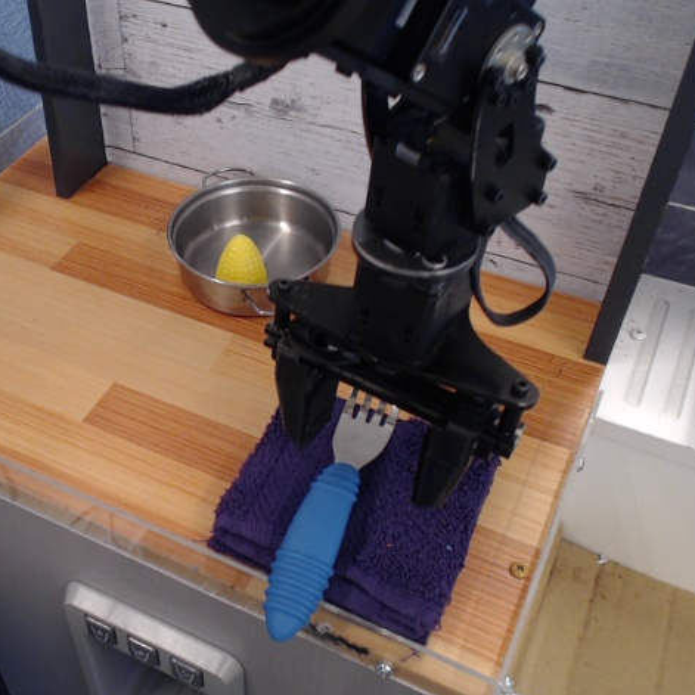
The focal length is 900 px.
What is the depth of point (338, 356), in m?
0.334
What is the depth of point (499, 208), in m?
0.264
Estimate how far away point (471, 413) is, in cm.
30.8
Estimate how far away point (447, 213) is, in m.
0.261
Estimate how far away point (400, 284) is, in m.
0.285
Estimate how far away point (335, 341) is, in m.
0.340
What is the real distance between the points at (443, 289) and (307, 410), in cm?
8.5
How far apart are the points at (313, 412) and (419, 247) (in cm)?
10.4
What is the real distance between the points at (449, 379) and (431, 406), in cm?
2.1
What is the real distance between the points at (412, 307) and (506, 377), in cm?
4.3
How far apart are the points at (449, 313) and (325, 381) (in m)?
0.066
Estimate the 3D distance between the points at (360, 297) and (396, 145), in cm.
5.8
